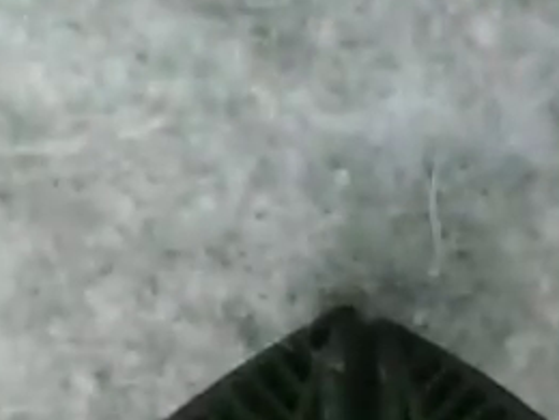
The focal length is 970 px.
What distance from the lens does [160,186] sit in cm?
11.2

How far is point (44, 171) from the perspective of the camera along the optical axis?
113 mm

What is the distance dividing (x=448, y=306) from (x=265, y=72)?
1.36 inches

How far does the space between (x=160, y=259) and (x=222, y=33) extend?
0.089 feet

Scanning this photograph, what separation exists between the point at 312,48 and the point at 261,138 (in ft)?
0.038

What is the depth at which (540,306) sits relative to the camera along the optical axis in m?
0.112

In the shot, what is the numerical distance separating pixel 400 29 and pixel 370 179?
1.7cm

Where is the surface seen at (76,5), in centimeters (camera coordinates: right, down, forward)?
(-2.1, -2.2, 10.7)

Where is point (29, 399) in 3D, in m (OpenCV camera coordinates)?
(-0.029, 0.022, 0.123)

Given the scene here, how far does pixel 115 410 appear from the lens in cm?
12.2

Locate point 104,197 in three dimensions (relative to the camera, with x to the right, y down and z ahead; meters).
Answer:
(-0.019, -0.002, 0.113)

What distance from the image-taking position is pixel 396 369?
109 millimetres

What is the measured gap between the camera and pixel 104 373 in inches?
4.75

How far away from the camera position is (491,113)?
0.106 meters

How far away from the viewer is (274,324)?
0.382ft

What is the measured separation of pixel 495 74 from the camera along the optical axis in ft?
0.343

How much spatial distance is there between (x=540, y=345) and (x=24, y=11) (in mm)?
69
